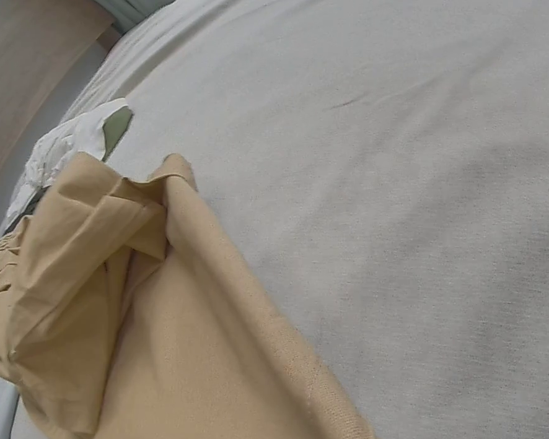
nearer to lens (the spot at <472, 48> / the spot at <320, 51>): the spot at <472, 48>
depth of the spot at <399, 26>: 26.0 centimeters
lens-to-spot at <411, 236> distance: 14.7 centimeters
spatial distance the spot at <311, 331> to the spot at <348, 278>: 3.3 centimeters
far object the spot at <238, 166> vs the spot at <348, 278>: the spot at <238, 166>
